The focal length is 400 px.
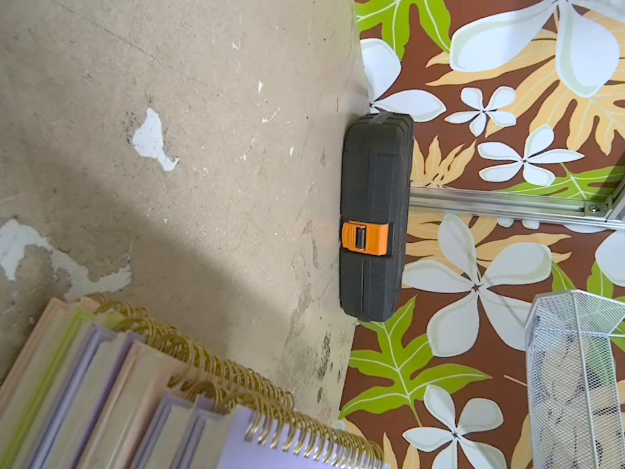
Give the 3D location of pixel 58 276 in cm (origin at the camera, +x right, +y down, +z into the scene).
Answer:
(-9.3, 1.5, 14.0)

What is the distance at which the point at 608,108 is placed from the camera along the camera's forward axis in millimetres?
548

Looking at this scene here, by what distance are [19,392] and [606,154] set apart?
73.8 cm

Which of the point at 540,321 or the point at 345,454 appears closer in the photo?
the point at 345,454

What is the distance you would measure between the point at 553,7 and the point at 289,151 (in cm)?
35.5

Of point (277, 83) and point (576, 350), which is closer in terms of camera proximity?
point (277, 83)

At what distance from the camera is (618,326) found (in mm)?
637

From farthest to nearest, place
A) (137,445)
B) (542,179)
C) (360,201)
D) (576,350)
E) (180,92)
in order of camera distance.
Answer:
(542,179)
(576,350)
(360,201)
(180,92)
(137,445)

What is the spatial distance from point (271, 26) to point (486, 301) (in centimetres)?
59.1

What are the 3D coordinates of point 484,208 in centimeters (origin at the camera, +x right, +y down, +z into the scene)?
(31.8, -4.5, 76.5)

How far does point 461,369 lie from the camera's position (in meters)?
0.660

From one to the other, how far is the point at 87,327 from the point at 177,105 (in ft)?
0.362

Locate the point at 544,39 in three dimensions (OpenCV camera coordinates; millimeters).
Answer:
(272, -215, 490)

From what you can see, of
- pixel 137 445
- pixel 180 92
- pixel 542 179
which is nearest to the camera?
pixel 137 445

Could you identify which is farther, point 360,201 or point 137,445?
point 360,201

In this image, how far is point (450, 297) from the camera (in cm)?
72.0

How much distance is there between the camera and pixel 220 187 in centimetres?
23.4

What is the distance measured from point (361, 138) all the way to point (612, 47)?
0.998 ft

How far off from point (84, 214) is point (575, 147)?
0.680 meters

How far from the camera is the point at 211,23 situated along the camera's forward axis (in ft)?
0.688

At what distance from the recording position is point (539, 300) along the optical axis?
562 millimetres

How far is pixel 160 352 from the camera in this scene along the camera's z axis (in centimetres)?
11.9

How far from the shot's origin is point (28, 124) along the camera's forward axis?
124 mm
